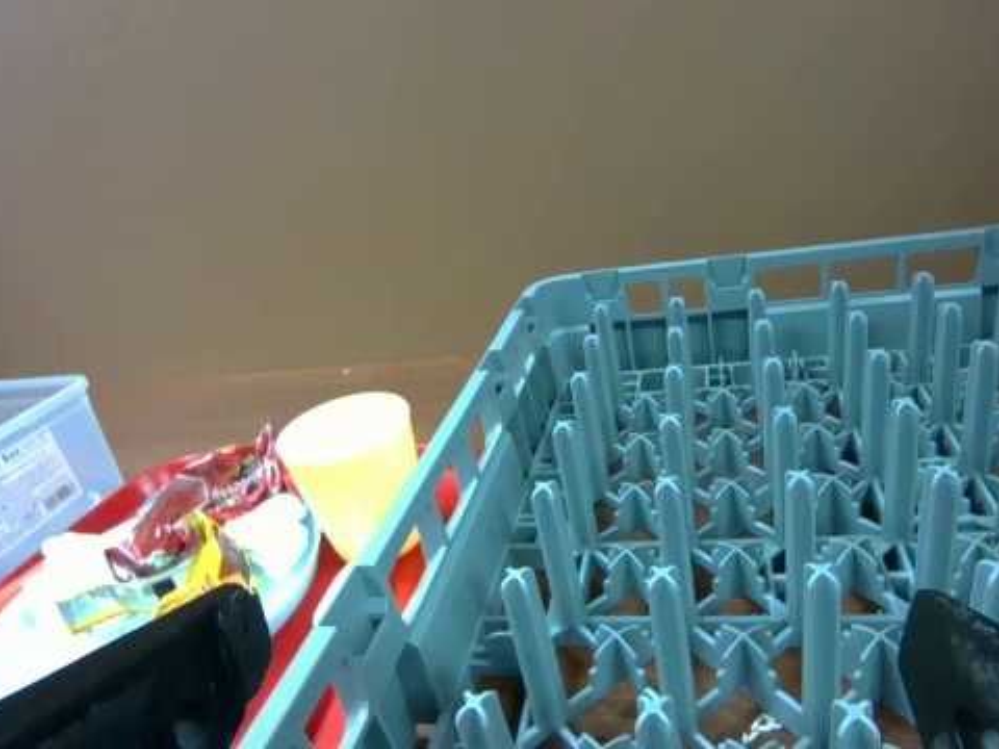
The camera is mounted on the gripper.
[request] Tell me: which way should the gripper move sideways to avoid the plate at column 28, row 646, left or right?
[reply] right
[request] Down or up — which way should the gripper shift in the frame to retreat from the plate at column 28, row 646?
[reply] up
